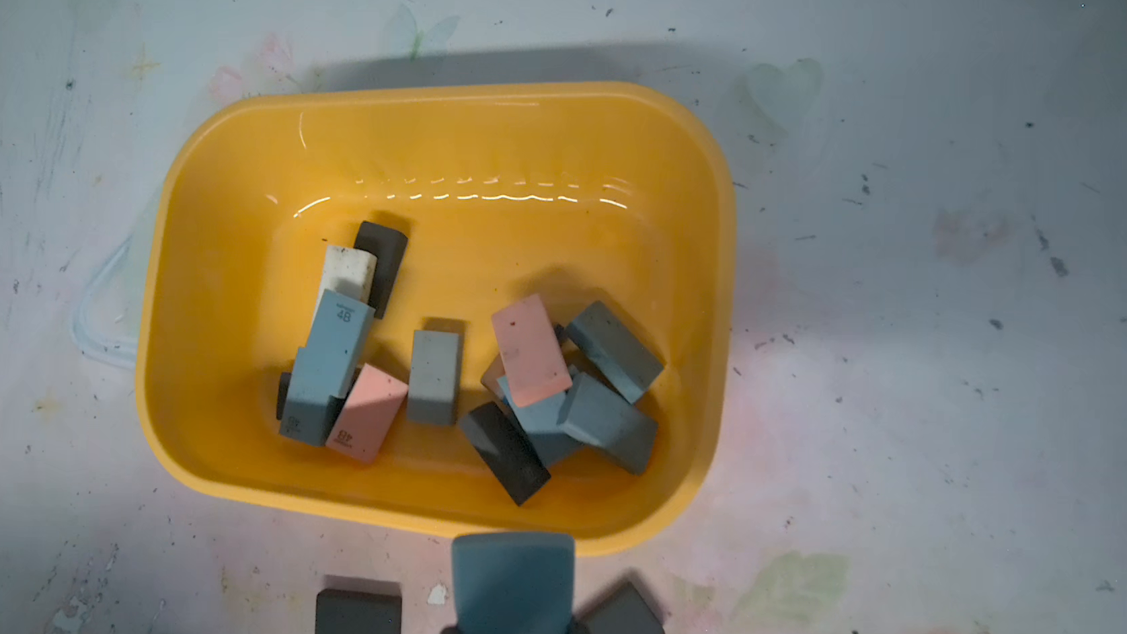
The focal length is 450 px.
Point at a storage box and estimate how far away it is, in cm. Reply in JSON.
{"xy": [215, 196], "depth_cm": 22.3}
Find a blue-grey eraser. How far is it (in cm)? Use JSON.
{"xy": [513, 594], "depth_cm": 8.5}
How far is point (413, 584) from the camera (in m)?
0.241
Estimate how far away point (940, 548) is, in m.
0.196
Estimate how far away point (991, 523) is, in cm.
19.3
